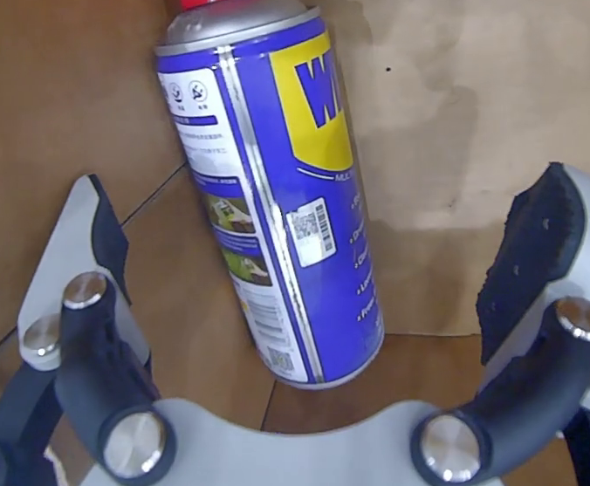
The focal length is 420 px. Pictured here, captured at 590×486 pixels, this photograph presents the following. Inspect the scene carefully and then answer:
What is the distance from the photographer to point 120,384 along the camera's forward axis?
0.07m

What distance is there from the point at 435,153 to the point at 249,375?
0.14 meters

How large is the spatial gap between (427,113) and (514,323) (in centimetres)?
11.6

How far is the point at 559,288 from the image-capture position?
0.08 metres

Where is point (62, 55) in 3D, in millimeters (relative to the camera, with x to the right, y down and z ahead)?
(-67, -52, 111)

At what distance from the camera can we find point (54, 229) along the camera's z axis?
0.341ft

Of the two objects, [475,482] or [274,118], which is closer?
[475,482]

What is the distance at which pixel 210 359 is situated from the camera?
18.8 cm

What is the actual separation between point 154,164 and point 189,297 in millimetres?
55

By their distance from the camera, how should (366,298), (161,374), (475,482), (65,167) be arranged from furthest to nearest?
(366,298) → (161,374) → (65,167) → (475,482)

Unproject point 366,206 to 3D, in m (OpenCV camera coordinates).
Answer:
(0.034, -0.018, 0.211)

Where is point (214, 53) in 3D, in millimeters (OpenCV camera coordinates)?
(-26, -57, 120)

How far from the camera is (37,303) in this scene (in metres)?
0.09

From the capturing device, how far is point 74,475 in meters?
0.11

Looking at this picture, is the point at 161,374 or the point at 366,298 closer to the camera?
the point at 161,374

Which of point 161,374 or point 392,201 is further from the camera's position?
point 392,201

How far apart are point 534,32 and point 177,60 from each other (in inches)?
5.31

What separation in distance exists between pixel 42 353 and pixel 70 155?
0.06 meters

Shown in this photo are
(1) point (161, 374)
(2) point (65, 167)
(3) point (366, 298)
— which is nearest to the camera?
(2) point (65, 167)

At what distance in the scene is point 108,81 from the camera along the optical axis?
0.13 metres

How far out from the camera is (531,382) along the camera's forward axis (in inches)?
2.67

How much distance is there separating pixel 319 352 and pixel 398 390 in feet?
0.22

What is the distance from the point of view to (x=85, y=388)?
0.244ft
